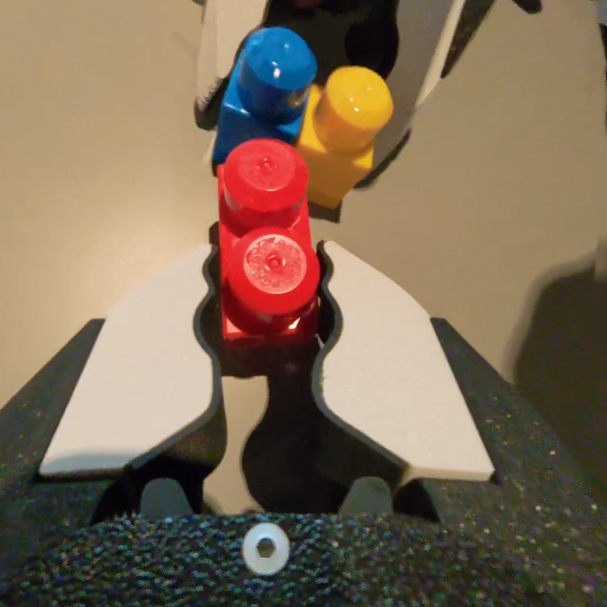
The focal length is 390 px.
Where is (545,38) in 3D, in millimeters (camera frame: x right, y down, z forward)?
(171, -191, 289)

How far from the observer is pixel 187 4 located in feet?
0.636

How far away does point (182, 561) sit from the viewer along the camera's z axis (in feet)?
0.162

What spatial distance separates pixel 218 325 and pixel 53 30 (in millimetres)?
158

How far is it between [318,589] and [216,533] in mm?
14

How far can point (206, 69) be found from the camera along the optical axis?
159mm

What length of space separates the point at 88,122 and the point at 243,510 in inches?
6.81

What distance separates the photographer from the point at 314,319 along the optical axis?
0.425ft

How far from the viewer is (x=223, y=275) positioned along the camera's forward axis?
0.124 m

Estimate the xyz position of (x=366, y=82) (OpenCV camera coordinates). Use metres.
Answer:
(0.022, -0.082, 0.144)

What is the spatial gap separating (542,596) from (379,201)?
17.7 centimetres

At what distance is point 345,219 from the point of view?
7.71 inches

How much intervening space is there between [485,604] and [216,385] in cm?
5.0

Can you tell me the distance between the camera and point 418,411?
7.6 centimetres

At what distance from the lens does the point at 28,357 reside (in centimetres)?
13.5

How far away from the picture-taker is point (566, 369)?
219mm

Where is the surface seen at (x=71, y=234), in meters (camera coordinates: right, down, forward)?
(-0.094, -0.028, 0.150)
